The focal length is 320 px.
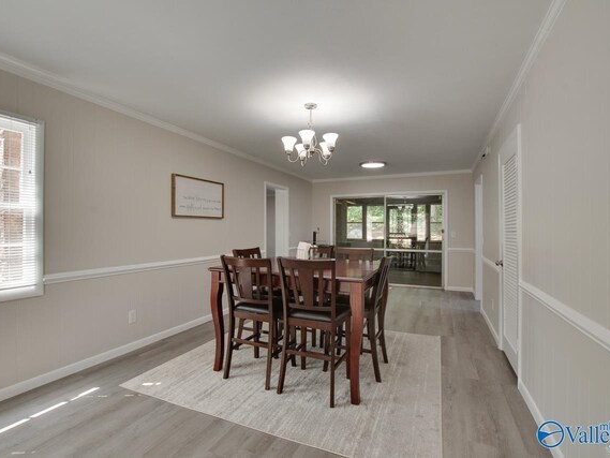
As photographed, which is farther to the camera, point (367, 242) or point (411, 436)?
point (367, 242)

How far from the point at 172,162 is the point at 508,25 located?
3245 mm

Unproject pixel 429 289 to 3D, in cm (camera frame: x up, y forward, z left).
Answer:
(-120, 652, -249)

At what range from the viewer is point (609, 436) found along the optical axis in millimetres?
1191

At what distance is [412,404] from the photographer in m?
2.25

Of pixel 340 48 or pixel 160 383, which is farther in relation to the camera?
pixel 160 383

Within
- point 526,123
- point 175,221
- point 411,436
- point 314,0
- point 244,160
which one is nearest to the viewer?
point 314,0

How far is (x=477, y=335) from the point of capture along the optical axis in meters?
3.72

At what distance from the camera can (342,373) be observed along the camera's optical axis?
2.71 metres

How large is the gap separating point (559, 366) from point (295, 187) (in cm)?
544

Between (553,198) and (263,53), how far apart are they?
6.27 ft

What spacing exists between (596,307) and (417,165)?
484 centimetres

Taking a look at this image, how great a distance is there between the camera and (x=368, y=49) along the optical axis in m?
2.06

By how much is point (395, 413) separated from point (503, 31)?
7.99 feet

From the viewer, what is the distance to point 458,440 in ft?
6.16

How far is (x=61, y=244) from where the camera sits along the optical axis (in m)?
2.58

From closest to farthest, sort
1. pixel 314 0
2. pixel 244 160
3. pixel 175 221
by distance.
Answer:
1. pixel 314 0
2. pixel 175 221
3. pixel 244 160

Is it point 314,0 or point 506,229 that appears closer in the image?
point 314,0

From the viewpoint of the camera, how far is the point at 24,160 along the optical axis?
7.71 feet

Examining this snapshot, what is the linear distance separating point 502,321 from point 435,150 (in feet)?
8.28

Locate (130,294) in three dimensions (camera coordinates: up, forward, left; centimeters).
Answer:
(-65, 318, 175)

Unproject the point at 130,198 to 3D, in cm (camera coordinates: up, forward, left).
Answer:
(30, 317, 175)

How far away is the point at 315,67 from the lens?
2276mm
